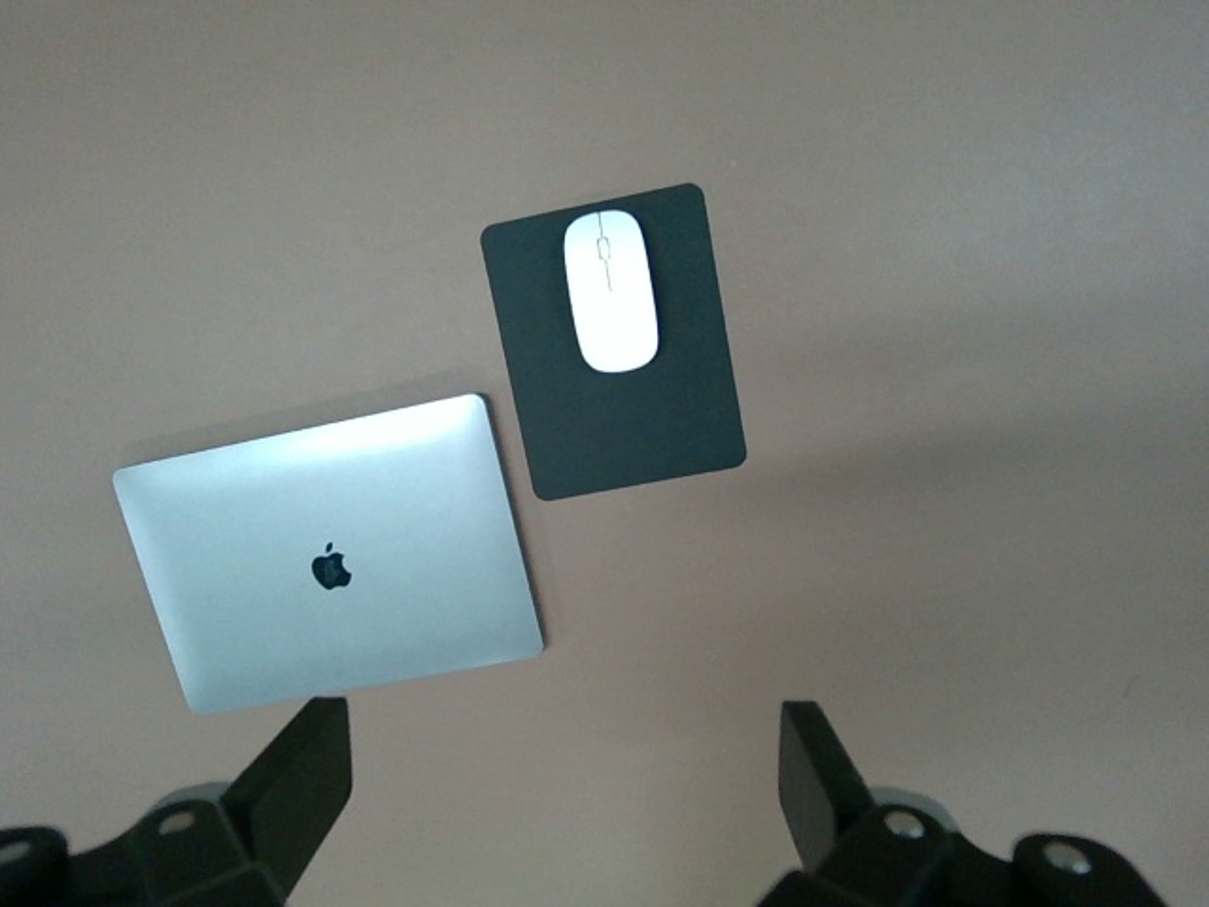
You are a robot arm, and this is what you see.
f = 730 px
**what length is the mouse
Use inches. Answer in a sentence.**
From one end to the other, the mouse is roughly 4.4 inches.

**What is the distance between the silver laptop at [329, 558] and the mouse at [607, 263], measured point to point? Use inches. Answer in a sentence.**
The straight-line distance between the silver laptop at [329, 558] and the mouse at [607, 263] is 12.3 inches.

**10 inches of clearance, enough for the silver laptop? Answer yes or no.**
Yes

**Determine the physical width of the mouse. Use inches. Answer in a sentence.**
From the image, the width of the mouse is estimated at 2.3 inches.

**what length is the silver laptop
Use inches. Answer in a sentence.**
Along its longest axis, the silver laptop measures 11.9 inches.

